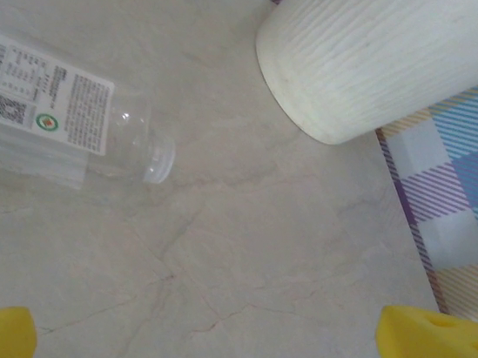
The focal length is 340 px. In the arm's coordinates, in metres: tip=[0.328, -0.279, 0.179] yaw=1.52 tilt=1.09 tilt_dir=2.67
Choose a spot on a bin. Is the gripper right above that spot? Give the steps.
Bin: pixel (373, 55)
Going straight down, the gripper lands at: (44, 353)
Offset right in the image ~ 0.241 m
Offset up in the image ~ 0.293 m
Image right, in the arm's axes = (cos(yaw), sin(yaw)) = (cos(1.52), sin(1.52)) = (0.051, 0.999)
Image up, in the arm's axes = (-sin(yaw), cos(yaw)) = (-0.999, 0.051)
Move = offset right * image right + offset up * image up = 0.241 * (0.051, 0.999) + 0.293 * (-0.999, 0.051) = (-0.280, 0.256) m
Target = tip + move = (0.328, -0.279) + (-0.280, 0.256) = (0.048, -0.023) m
Length of the move = sqrt((-0.280)**2 + 0.256**2) = 0.379 m
Lined up (within 0.02 m)? 0.379 >= 0.02, so no
